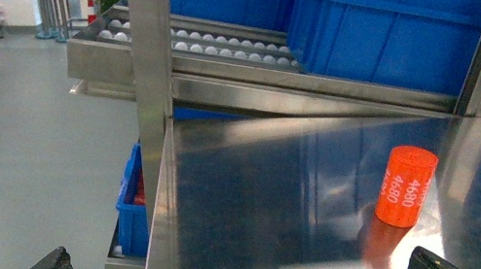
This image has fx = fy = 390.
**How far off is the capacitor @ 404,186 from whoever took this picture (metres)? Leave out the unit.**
0.427

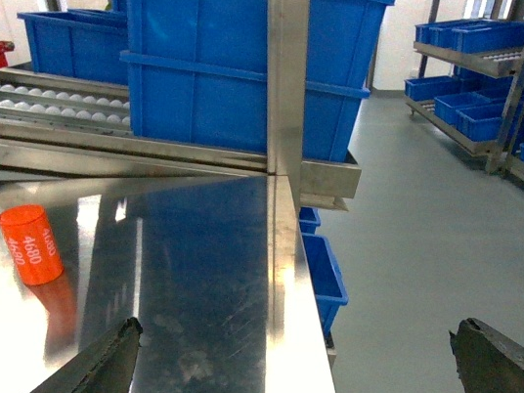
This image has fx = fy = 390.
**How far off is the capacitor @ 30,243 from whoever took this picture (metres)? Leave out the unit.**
0.432

